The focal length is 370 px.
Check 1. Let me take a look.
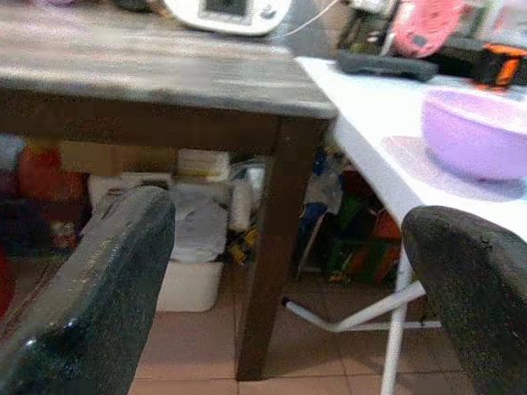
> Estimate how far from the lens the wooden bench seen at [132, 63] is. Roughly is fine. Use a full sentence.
From where the picture was taken, the wooden bench seen at [132, 63] is about 53 centimetres away.
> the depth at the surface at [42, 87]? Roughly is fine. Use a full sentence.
The image puts the surface at [42, 87] at a depth of 43 centimetres.
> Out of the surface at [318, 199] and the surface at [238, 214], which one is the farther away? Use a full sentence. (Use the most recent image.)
Between the surface at [318, 199] and the surface at [238, 214], the greater distance from the camera belongs to the surface at [238, 214].
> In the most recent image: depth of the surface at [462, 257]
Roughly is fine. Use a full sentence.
From the lens, the surface at [462, 257] is about 8 centimetres away.
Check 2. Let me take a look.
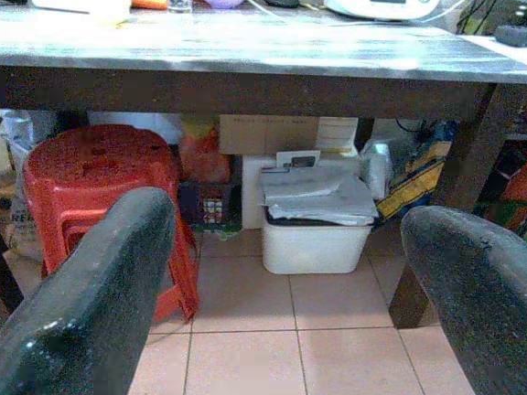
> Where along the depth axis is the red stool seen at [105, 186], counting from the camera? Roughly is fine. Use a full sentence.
The camera depth at the red stool seen at [105, 186] is 72 centimetres.
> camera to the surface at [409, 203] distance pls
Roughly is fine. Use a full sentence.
Seen from the camera, the surface at [409, 203] lies at a depth of 111 centimetres.
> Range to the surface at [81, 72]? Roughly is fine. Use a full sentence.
The surface at [81, 72] sits 54 centimetres from the camera.
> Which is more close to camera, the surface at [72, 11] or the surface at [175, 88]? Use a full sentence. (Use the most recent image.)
Looking at the surface at [72, 11] and the surface at [175, 88], the camera sits closer to the surface at [175, 88].
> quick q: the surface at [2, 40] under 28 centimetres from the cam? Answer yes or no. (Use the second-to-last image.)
No
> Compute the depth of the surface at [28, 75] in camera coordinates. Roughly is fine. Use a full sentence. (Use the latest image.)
In camera coordinates, the surface at [28, 75] has a depth of 54 centimetres.
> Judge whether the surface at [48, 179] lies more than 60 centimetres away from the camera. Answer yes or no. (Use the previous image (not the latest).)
Yes
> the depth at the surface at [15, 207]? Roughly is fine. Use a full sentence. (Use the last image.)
Seen from the camera, the surface at [15, 207] lies at a depth of 107 centimetres.
